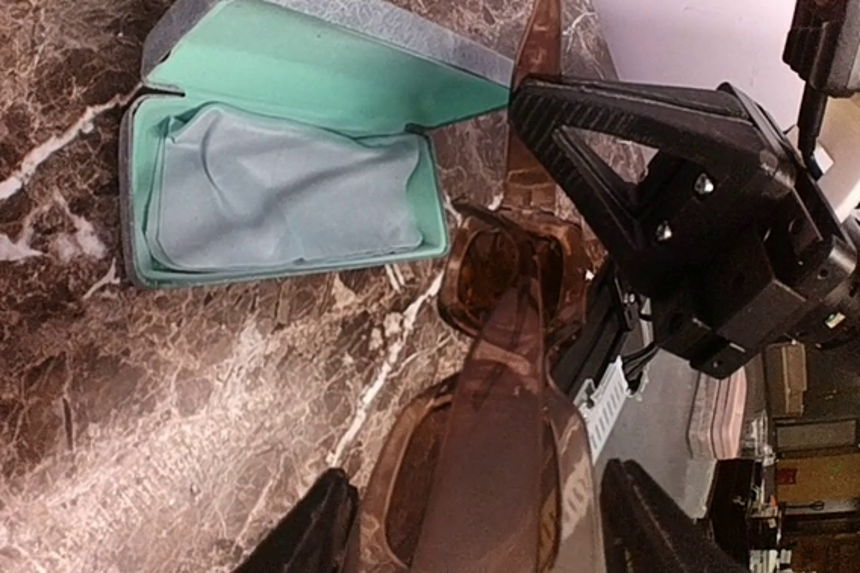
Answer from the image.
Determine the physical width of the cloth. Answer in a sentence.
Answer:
I'd estimate 2.3 in.
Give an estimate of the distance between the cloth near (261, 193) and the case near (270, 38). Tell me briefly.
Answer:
About 2.9 in.
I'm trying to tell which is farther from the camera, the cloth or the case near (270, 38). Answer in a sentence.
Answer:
It's the cloth.
